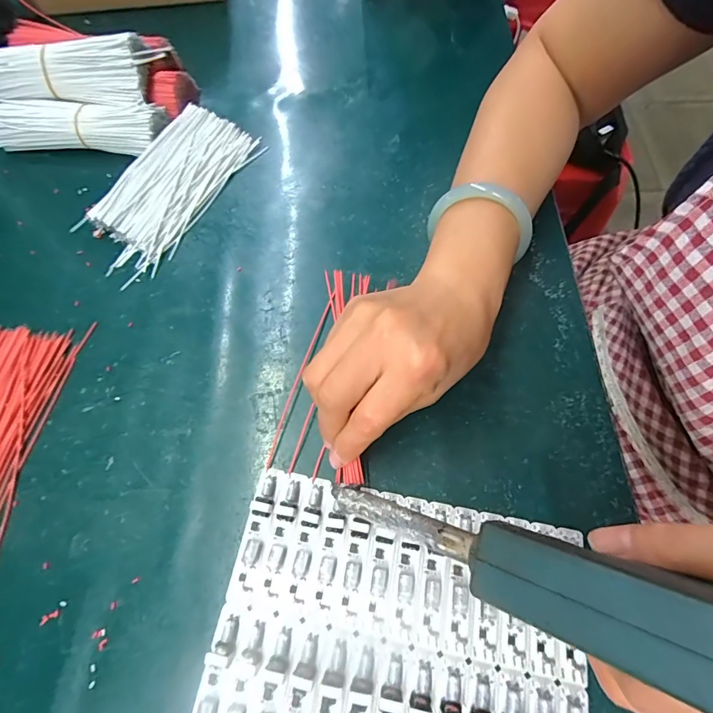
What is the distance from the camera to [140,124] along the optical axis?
13.54 inches

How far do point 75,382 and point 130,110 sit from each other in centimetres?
23.2

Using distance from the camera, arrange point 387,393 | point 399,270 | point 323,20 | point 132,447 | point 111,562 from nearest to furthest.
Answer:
point 387,393, point 111,562, point 132,447, point 399,270, point 323,20

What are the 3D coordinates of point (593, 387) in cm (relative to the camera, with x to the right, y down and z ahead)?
(15.9, 2.0, 27.6)

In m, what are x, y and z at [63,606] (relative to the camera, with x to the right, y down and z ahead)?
(-0.164, 0.140, 0.230)

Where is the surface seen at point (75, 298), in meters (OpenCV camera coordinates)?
(-0.213, -0.044, 0.312)

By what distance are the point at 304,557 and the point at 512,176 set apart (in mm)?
284

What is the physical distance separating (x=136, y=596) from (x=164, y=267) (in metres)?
0.226

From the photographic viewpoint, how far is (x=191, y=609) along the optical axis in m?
0.230

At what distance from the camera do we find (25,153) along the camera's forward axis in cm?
36.9

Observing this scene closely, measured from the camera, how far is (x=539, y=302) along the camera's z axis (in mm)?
303

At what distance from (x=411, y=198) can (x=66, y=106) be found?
30.9 centimetres

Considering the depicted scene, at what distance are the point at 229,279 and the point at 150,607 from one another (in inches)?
8.61

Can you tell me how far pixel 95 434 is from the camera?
10.69 inches

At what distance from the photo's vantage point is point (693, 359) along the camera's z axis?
19.8cm

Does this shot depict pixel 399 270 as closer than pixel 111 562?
No

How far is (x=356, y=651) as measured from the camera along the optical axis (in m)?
0.218

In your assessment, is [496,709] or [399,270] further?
[399,270]

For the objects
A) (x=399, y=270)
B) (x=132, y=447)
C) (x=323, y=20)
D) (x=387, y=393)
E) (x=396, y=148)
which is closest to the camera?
(x=387, y=393)

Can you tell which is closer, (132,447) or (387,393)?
(387,393)

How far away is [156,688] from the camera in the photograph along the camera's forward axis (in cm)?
21.5

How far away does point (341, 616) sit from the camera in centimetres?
22.6

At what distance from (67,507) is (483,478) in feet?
0.841
